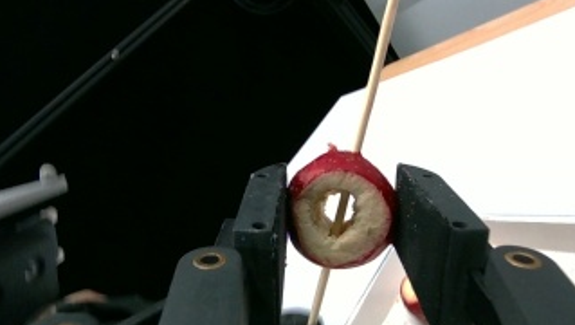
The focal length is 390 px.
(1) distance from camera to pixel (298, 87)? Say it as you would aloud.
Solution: one hundred sixty centimetres
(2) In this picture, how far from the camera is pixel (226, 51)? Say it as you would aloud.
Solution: one hundred forty-six centimetres
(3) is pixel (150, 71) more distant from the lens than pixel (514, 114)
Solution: yes
